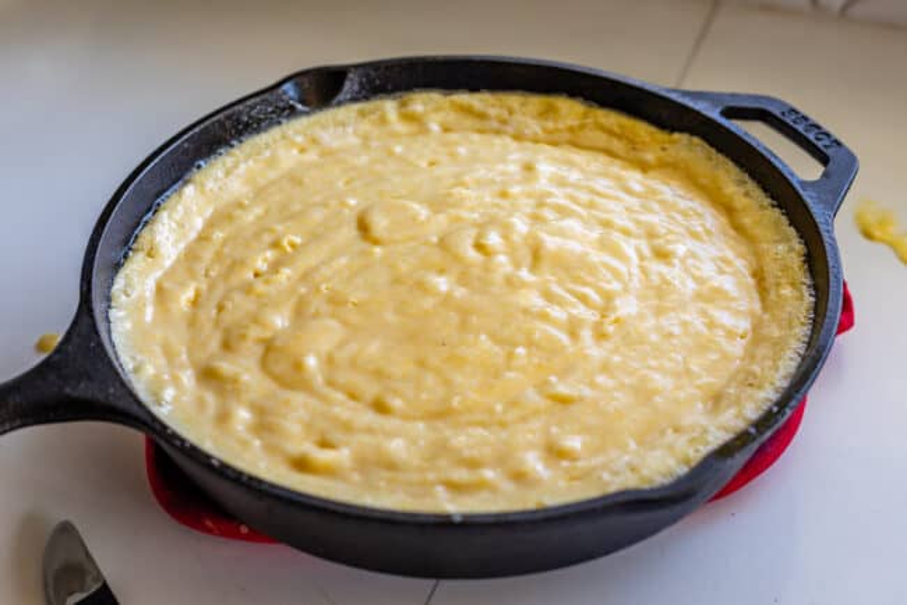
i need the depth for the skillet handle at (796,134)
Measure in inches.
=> about 21.4 inches
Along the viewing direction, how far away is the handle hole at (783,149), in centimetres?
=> about 62.6 centimetres
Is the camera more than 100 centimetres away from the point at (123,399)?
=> nope
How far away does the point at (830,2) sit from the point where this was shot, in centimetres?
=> about 70.8 centimetres
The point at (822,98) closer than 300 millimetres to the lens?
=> nope
